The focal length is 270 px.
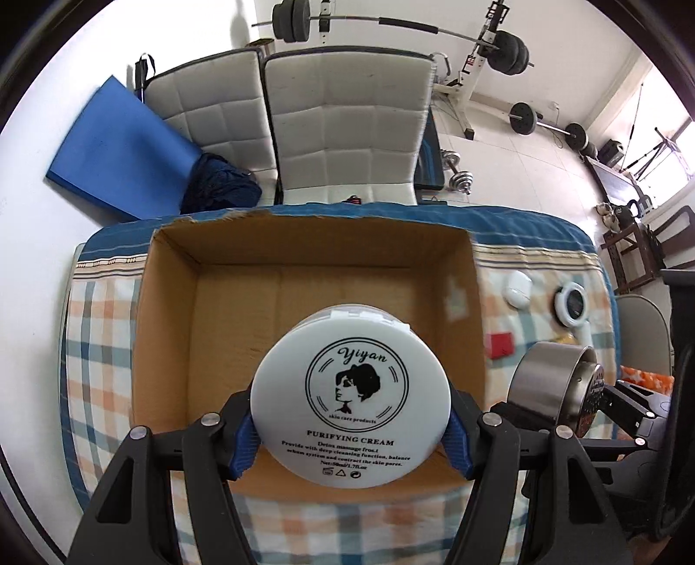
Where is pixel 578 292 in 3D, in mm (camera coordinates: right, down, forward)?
(390, -5, 333)

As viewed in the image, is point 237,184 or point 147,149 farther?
point 237,184

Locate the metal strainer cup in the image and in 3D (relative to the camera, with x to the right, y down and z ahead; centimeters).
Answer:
[550,385], at (11.9, 5.4, 12.0)

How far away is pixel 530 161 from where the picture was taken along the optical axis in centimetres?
149.8

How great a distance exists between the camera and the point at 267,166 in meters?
0.765

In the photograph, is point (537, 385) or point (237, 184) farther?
point (237, 184)

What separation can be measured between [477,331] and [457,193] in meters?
1.315

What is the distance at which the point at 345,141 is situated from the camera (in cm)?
62.2

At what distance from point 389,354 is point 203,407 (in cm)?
30.5

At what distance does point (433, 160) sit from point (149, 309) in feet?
4.593

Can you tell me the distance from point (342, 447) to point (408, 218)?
0.341 meters

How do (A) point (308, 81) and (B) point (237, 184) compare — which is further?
(B) point (237, 184)

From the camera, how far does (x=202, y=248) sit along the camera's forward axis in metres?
0.284

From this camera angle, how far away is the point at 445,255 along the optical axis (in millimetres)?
304

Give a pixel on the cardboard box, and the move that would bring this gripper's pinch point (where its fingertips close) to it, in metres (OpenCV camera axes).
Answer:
(174, 322), offset (-0.210, -0.003, 0.134)

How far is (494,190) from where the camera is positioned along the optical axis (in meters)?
1.361

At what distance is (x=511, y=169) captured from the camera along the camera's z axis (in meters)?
1.441

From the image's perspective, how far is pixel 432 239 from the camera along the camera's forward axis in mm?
279

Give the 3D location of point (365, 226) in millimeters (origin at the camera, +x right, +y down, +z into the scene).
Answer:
(14, -70, 263)

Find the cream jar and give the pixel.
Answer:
(350, 393)
